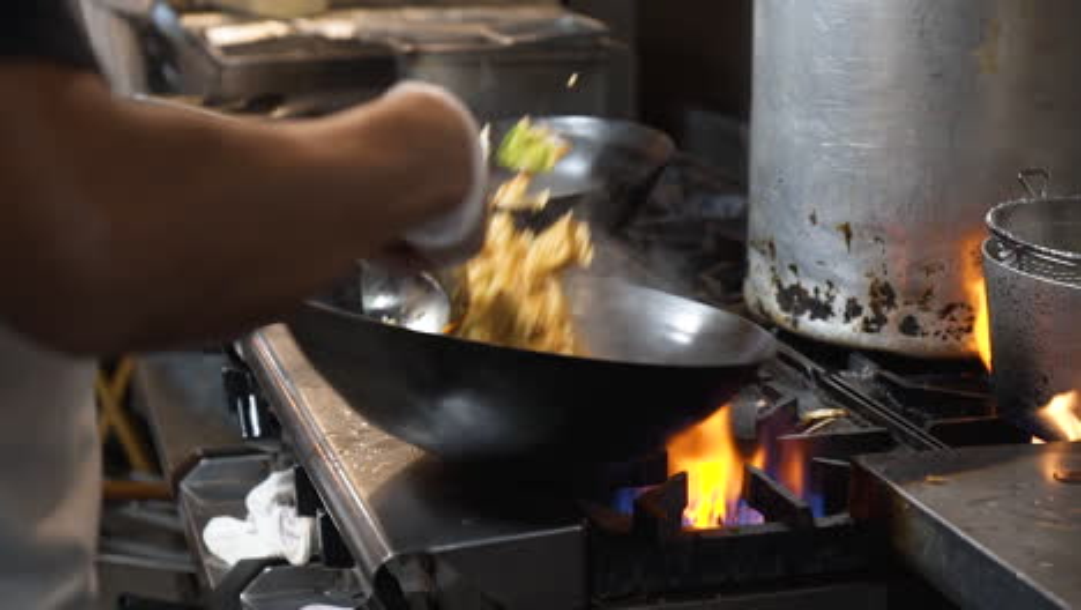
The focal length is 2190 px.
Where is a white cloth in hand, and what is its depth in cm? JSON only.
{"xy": [470, 211], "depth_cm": 143.1}
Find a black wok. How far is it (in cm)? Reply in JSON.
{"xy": [539, 389], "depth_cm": 156.1}
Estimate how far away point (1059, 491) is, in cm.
161.5
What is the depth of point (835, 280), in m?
1.983
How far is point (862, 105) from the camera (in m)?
1.924
